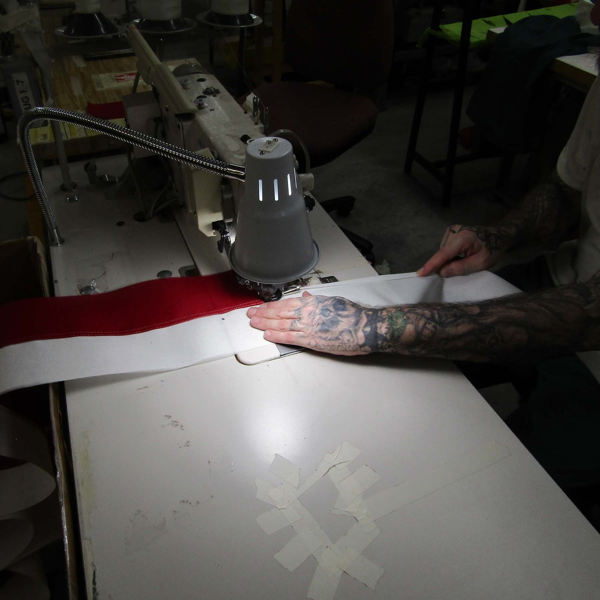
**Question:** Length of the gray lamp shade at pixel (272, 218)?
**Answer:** 184mm

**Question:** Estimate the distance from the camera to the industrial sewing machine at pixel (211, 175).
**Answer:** 1107mm

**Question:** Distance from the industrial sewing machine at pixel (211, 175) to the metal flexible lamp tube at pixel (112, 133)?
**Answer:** 175mm

